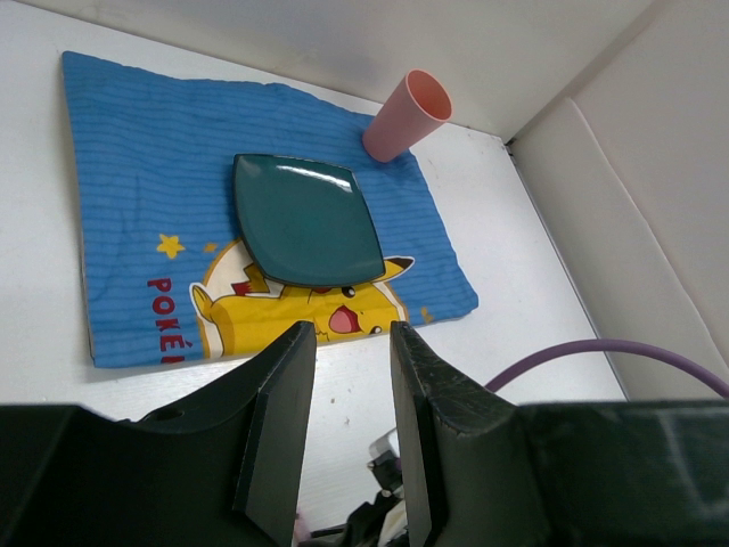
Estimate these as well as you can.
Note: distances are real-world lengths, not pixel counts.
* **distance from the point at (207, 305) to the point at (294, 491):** 0.354 metres
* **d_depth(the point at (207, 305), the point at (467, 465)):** 0.387 metres
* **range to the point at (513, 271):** 0.760 metres
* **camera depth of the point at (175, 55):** 0.571 metres
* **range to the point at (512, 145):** 1.017 metres
